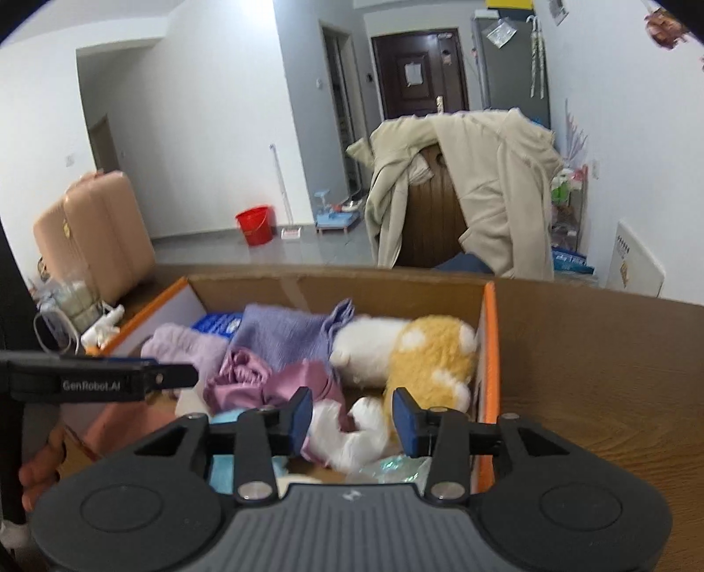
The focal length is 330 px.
The yellow-and-white plush toy at (423, 357) to pixel (521, 430), how far? Close to 5.0 in.
What's the depth to the yellow-and-white plush toy at (423, 357)? The yellow-and-white plush toy at (423, 357) sits about 8.1 in away.
How far away from the viewer does pixel (215, 196) sit? It's 114.6 in away.
Could you estimate how far pixel (160, 149) is from the camera? Around 108.9 in.
Is pixel (521, 430) less than 2 in from the camera? True or false? false
Camera distance of pixel (453, 265)? Roughly 30.2 in.
Of the two, pixel (485, 361) and pixel (568, 224), which is closest to the camera? The nearer one is pixel (485, 361).
